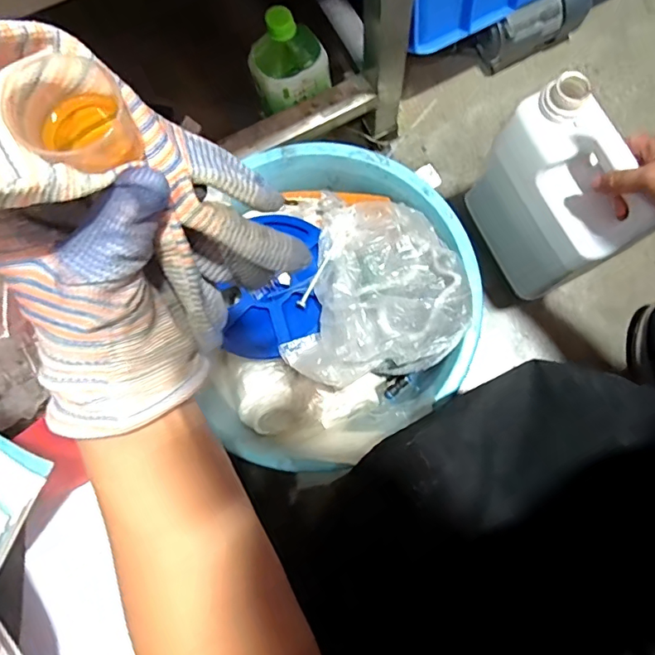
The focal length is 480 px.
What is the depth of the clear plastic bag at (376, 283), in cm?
52.6
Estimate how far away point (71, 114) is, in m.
0.159
